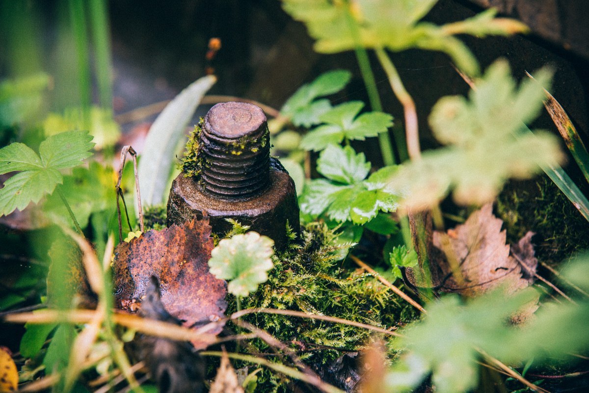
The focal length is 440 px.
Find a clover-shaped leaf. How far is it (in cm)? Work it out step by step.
Location: (480, 143)
Edges: (403, 205), (549, 77)
Span in the image = sqrt((549 - 403)**2 + (205 - 77)**2) = 194 px
True span ~ 5.2 cm
Distance = focal length * true span / span in the image = 440 * 5.2 / 194 = 11.8 cm
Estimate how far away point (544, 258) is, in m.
0.214
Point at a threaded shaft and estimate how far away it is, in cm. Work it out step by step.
Location: (235, 151)
Edges: (235, 103), (235, 198)
Span in the image = 198 - 103 = 95 px
True span ~ 3.7 cm
Distance = focal length * true span / span in the image = 440 * 3.7 / 95 = 17.1 cm
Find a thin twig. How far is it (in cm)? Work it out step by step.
Location: (313, 318)
Edges: (233, 313), (401, 335)
Span in the image = sqrt((401 - 233)**2 + (335 - 313)**2) = 169 px
True span ~ 6.5 cm
Distance = focal length * true span / span in the image = 440 * 6.5 / 169 = 16.9 cm
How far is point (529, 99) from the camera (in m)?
0.115
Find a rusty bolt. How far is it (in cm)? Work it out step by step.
Location: (236, 177)
Edges: (214, 106), (279, 249)
Span in the image = sqrt((279 - 214)**2 + (249 - 106)**2) = 157 px
True span ~ 6.2 cm
Distance = focal length * true span / span in the image = 440 * 6.2 / 157 = 17.4 cm
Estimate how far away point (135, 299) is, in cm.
17.2
